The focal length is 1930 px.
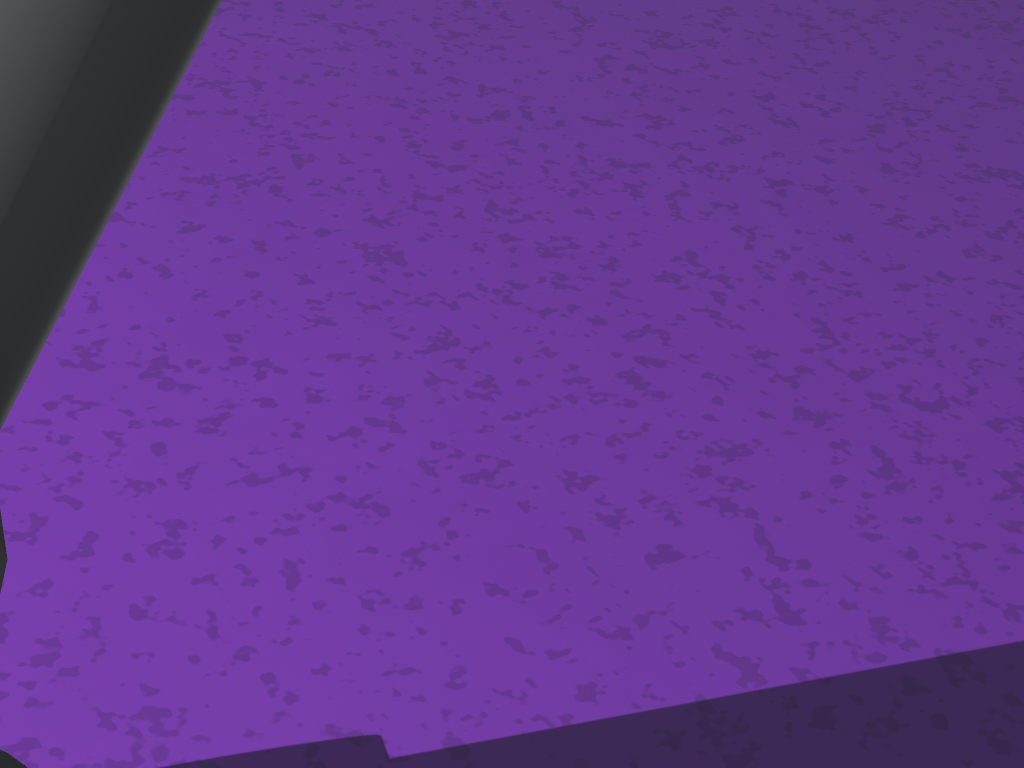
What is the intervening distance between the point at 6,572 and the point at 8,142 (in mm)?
291

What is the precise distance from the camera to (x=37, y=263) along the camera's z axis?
1.283 ft

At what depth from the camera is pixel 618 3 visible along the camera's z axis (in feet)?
3.713

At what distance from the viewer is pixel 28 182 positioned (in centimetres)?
37.9

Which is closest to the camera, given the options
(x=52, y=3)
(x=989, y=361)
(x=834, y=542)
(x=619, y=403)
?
(x=52, y=3)

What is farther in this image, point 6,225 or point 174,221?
point 174,221

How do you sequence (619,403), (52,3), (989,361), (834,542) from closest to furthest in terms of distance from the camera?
(52,3), (834,542), (619,403), (989,361)

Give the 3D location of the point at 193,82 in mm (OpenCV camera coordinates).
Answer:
(-162, -153, 982)

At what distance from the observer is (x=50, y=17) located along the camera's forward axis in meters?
0.365

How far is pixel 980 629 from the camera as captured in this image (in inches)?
25.84

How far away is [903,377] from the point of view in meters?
0.795

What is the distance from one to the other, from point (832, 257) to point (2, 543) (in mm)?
541

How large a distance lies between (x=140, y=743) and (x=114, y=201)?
8.87 inches

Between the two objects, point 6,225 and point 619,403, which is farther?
point 619,403

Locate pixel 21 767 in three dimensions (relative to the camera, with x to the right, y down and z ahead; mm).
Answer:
(-130, 102, 514)

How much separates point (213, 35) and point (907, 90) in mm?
378

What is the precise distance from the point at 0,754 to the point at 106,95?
0.709 ft

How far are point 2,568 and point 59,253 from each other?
7.1cm

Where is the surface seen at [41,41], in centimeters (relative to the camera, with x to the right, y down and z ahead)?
(-8.9, -6.5, 36.7)

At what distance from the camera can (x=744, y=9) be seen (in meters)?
1.142

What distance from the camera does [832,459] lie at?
73.8 cm

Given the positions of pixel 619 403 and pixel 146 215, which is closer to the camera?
pixel 619 403

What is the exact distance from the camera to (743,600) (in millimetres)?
658
